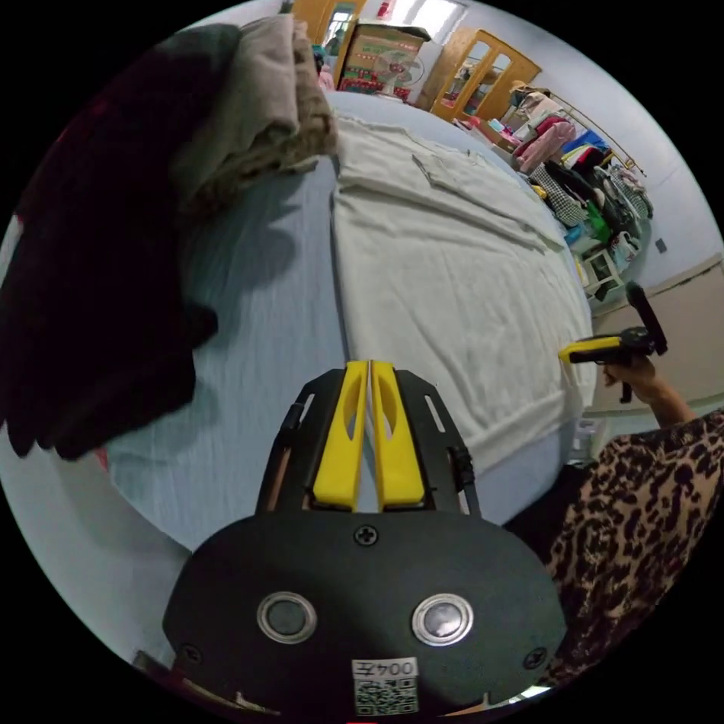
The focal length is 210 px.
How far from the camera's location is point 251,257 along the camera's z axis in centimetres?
19.7

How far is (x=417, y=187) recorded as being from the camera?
0.844 ft

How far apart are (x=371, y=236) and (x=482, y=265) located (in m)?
0.166

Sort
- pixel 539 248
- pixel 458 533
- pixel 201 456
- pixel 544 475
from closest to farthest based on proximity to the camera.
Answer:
pixel 458 533 → pixel 201 456 → pixel 544 475 → pixel 539 248

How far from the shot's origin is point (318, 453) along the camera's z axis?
71mm

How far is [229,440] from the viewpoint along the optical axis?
0.167 meters

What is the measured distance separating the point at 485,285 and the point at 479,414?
0.579ft

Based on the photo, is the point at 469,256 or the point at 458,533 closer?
the point at 458,533

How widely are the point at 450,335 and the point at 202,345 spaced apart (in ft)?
0.856

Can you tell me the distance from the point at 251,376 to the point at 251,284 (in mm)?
92

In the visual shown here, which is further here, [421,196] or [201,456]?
[421,196]

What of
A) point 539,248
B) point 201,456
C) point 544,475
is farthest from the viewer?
point 539,248

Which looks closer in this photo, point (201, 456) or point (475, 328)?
point (201, 456)

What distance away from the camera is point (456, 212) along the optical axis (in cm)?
26.7

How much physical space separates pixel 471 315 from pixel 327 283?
17.5cm

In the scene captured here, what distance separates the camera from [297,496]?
57 mm

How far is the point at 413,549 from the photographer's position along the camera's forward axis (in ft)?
0.133

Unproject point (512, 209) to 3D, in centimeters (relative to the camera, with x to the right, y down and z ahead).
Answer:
(31.7, -32.5, 31.7)

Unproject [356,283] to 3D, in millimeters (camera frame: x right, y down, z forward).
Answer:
(-6, -81, 215)

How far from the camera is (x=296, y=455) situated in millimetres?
70

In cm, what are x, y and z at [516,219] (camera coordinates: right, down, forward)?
(31.4, -29.4, 31.2)

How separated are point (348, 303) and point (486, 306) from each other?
0.184m

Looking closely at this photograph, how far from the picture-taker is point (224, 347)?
0.586 feet
